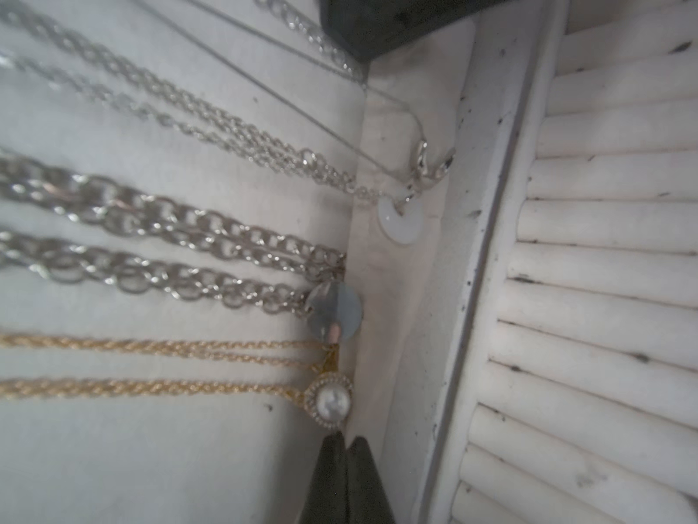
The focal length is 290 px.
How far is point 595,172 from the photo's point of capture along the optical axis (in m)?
0.148

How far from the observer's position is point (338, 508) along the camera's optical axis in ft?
0.201

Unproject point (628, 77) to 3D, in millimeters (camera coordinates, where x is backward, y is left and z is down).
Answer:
(-146, -129, -80)

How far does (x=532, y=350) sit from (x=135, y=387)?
0.165 meters

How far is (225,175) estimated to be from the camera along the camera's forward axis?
2.73 inches

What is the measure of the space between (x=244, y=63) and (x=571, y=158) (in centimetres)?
15.9

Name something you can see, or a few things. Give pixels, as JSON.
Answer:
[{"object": "pearl pendant", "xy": [332, 401]}]

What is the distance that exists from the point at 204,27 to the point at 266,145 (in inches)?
0.99

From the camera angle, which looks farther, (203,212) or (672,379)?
(672,379)

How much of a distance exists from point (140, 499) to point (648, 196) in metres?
0.211

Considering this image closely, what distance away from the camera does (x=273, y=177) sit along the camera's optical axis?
0.252 ft

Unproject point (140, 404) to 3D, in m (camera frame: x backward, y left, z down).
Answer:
(-0.065, 0.049, 0.031)

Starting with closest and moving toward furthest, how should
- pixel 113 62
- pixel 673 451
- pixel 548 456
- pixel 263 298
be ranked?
pixel 113 62, pixel 263 298, pixel 673 451, pixel 548 456

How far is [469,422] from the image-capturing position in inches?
6.16

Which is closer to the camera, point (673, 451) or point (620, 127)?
point (673, 451)

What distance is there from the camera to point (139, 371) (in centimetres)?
6.4

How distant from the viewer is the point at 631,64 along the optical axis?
147 millimetres

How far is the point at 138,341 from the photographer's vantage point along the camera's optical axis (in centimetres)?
6.3
